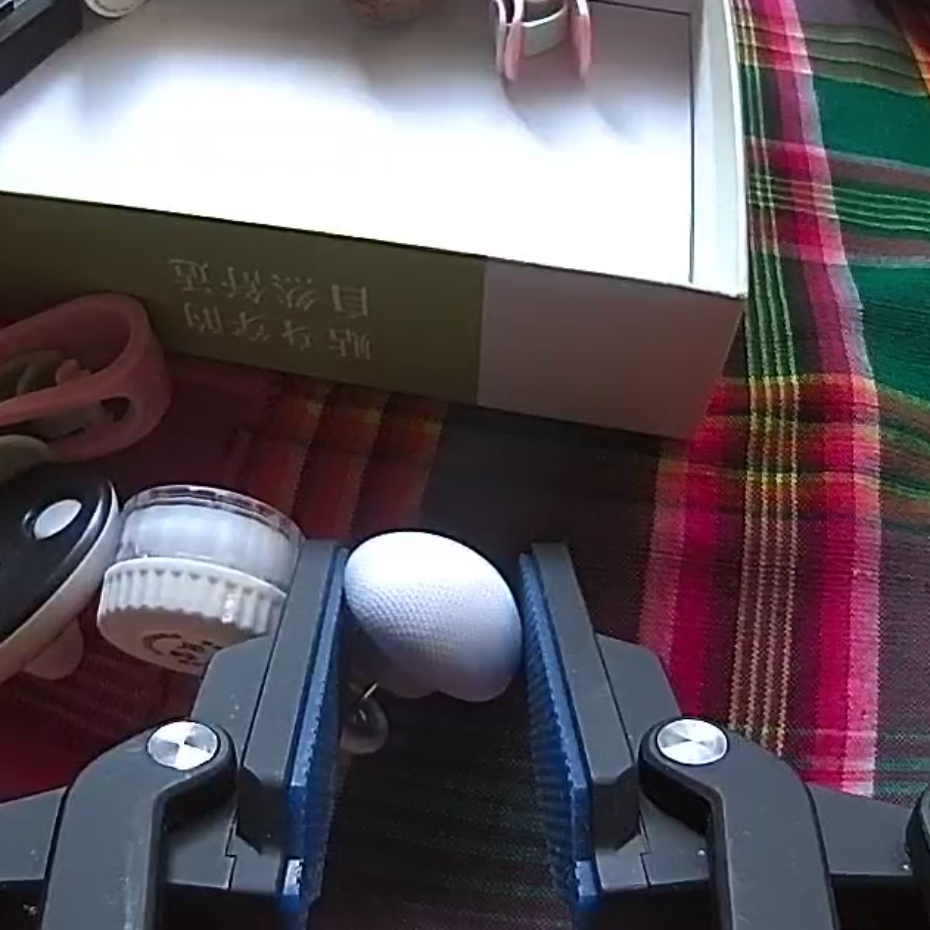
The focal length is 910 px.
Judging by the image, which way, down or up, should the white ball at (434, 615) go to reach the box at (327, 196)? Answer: up
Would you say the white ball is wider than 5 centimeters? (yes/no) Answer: No.
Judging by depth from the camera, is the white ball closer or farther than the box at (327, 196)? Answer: closer
